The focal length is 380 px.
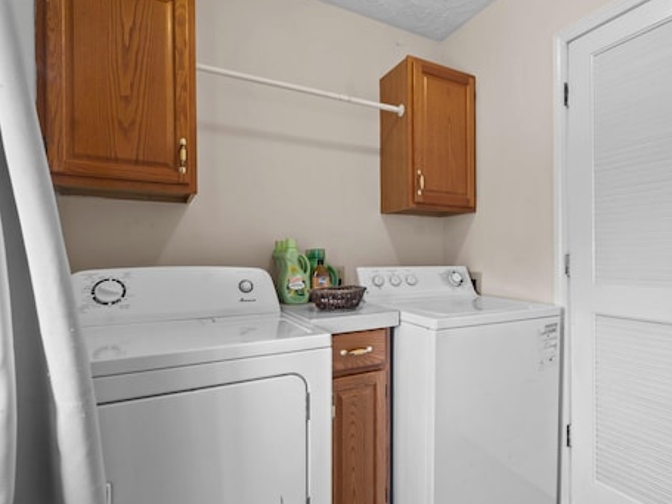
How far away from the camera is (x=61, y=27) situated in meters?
1.44

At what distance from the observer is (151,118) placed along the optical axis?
1.56 m

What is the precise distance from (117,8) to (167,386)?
1.35 m

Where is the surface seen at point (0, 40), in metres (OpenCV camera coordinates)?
(-0.49, -0.31, 0.66)

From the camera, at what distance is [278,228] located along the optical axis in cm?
210

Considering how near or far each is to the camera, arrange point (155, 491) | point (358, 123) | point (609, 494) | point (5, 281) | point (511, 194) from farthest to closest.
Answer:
point (358, 123), point (511, 194), point (609, 494), point (155, 491), point (5, 281)

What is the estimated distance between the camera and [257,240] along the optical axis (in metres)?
2.06

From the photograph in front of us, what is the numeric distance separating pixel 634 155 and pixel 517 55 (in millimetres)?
857

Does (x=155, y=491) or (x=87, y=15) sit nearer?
(x=155, y=491)

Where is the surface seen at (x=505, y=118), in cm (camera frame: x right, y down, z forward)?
(92, -72, 198)

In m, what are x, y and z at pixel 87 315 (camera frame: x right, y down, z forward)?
(-0.85, 0.23, 1.48)

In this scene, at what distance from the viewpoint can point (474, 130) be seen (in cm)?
220

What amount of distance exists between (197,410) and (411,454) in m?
0.86

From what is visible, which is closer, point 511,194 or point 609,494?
point 609,494

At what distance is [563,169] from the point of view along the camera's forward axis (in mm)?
1643

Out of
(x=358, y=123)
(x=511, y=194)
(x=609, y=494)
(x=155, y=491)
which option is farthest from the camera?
(x=358, y=123)

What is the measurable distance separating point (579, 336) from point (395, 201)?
3.83 ft

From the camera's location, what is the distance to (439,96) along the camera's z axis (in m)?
2.11

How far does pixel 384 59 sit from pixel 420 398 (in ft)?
6.45

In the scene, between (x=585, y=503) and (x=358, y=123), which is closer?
(x=585, y=503)

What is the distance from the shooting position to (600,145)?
1500mm

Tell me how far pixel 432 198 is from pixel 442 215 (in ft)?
1.47

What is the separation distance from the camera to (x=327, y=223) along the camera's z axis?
2.20m
